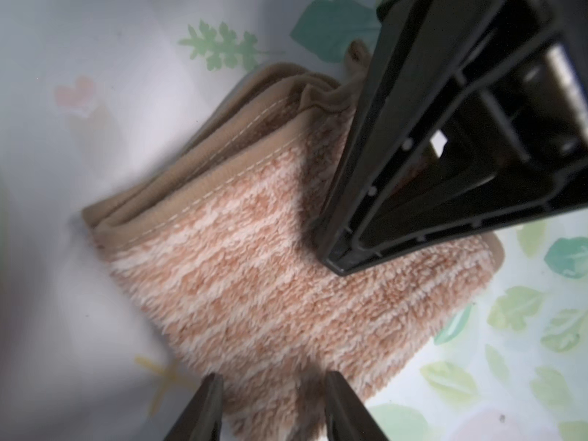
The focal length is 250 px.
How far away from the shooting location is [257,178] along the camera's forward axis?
0.101m

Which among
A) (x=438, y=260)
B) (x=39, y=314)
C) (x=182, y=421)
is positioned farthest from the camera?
(x=438, y=260)

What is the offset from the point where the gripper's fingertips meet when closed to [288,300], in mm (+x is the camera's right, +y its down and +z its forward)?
(4, -23, 9)

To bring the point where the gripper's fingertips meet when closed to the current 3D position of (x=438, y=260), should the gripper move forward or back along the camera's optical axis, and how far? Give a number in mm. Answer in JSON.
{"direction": "forward", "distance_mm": 26}

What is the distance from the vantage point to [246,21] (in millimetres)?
113

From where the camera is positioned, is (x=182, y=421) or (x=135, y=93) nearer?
(x=182, y=421)

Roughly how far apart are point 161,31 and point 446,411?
0.213 metres

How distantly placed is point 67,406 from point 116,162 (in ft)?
0.298

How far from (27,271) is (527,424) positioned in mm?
248

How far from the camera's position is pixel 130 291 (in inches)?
3.62

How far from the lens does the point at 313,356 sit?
0.101 meters

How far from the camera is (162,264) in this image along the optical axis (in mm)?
93

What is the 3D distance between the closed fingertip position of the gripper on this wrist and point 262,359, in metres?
0.007

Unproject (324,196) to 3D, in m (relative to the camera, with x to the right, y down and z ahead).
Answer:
(0.013, -0.009, 0.108)

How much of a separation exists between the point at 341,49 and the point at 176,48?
76 mm

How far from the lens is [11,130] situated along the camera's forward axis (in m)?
0.088

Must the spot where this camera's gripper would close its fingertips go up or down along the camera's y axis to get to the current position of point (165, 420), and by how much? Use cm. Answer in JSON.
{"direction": "down", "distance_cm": 2.3}

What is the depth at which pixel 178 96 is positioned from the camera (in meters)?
0.104

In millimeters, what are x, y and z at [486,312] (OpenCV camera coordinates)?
(100, 45, 135)

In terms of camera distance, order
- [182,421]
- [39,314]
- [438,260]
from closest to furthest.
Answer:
1. [182,421]
2. [39,314]
3. [438,260]

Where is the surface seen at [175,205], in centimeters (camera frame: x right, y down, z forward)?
(-4.6, -0.5, 9.2)

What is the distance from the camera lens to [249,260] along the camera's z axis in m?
0.100

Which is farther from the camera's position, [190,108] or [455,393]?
[455,393]

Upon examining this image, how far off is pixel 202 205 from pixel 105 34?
0.259 feet

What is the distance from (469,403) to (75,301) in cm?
18.8

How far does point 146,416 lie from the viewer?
0.304ft

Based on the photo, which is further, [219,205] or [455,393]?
[455,393]
